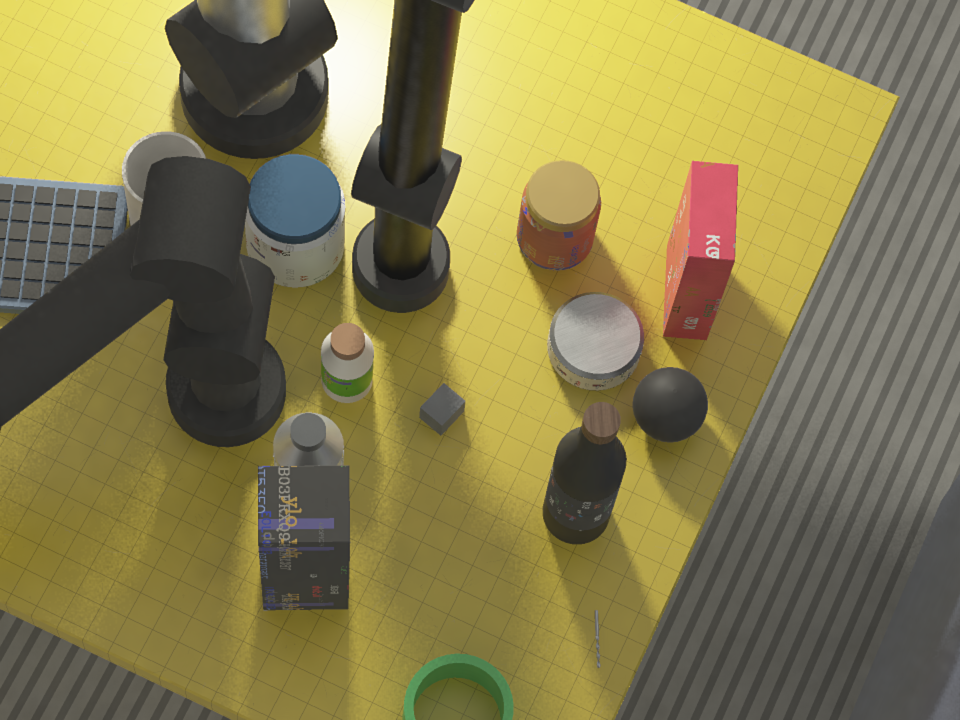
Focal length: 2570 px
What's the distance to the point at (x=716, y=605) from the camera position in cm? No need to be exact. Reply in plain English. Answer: The camera is 318 cm from the point at (x=716, y=605).
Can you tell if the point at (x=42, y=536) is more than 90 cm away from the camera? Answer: yep
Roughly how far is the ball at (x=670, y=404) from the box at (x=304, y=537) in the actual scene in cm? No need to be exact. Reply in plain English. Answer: About 38 cm, straight-line.
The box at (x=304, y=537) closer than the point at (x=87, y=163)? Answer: yep
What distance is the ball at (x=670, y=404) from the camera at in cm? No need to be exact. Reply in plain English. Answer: 224 cm.
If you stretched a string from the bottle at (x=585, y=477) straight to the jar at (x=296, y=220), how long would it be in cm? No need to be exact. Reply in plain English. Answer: Roughly 35 cm.
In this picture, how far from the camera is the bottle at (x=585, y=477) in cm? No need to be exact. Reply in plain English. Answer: 212 cm.
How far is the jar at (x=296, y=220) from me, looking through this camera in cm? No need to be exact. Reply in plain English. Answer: Close to 225 cm.
